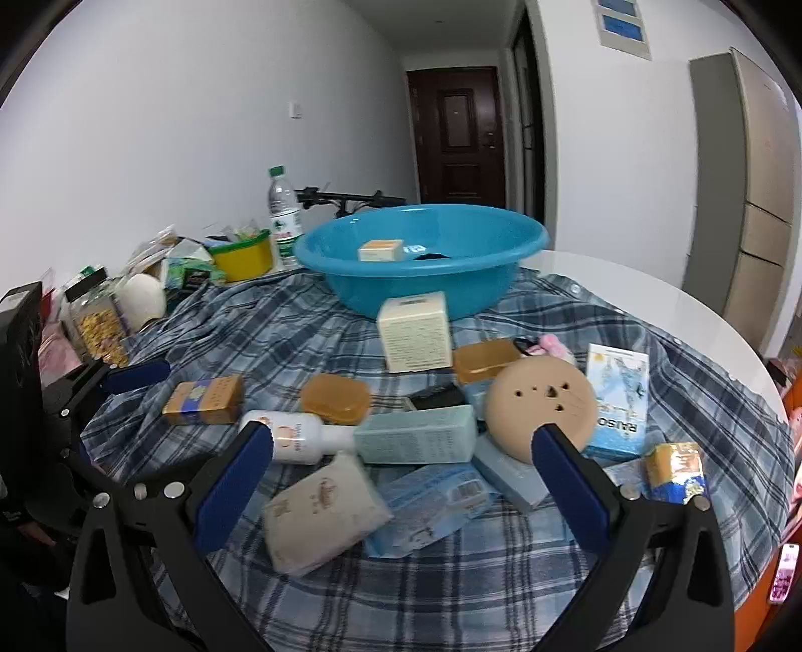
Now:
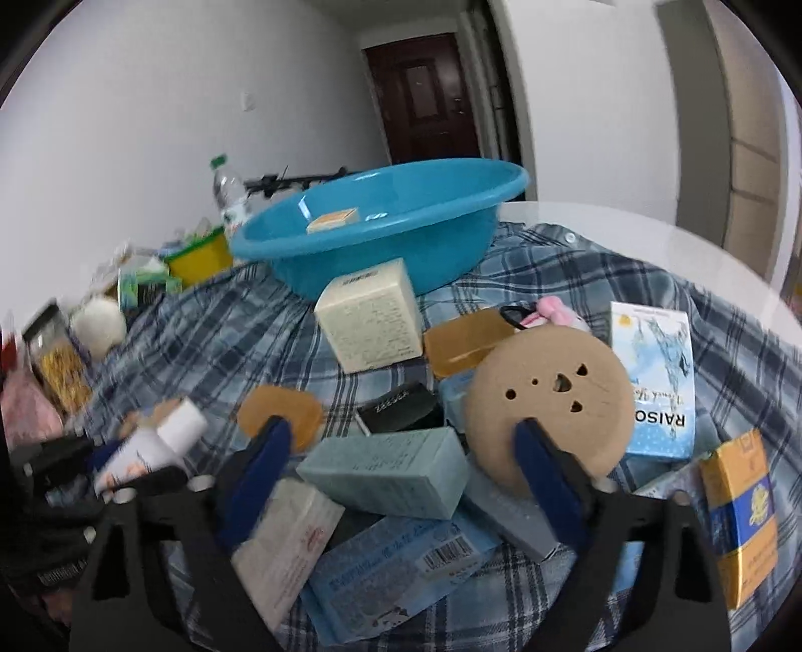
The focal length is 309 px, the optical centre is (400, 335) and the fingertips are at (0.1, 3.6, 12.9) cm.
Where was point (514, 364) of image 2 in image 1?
[520, 378]
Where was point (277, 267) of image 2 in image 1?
[331, 281]
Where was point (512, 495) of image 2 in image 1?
[513, 462]
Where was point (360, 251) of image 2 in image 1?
[411, 281]
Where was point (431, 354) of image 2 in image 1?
[459, 366]
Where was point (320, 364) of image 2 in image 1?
[366, 364]
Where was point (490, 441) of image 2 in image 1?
[501, 425]
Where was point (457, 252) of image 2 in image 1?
[484, 291]
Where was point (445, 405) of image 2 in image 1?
[470, 399]
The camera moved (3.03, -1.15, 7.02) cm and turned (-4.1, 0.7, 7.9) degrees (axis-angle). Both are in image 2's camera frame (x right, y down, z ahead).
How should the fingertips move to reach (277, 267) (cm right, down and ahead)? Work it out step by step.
In image 1: (331, 281)
Lens distortion: too large to triangulate
Estimated depth ~ 26.5 cm
Right of the camera ~ -11.4 cm
Down from the camera ~ -6.3 cm
From the fingertips = (right, down, depth) - fingertips = (-11.4, -6.3, 26.5) - (0.1, 3.6, 12.9) = (-11.5, -9.9, 13.6) cm
If I closed now, would that point be between the fingertips? no
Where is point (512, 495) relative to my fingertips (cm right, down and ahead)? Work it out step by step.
In image 1: (513, 462)
Lens distortion: too large to triangulate
Estimated depth ~ 11.3 cm
Right of the camera ~ 4.8 cm
Down from the camera ~ 6.8 cm
From the fingertips = (right, down, depth) - fingertips = (4.8, 6.8, 11.3) - (0.1, 3.6, 12.9) = (4.7, 3.2, -1.6) cm
If I closed now, would that point be between the fingertips? no
